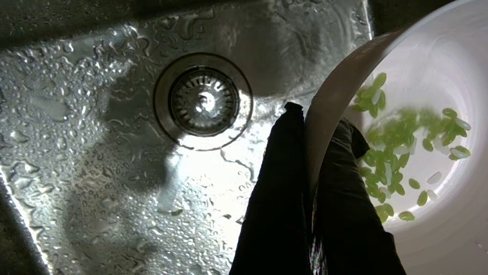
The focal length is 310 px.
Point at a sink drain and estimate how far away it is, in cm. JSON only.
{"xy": [202, 90], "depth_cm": 37.1}
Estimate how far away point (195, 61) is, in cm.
35.9
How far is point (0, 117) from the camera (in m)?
0.32
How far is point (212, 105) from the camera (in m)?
0.38
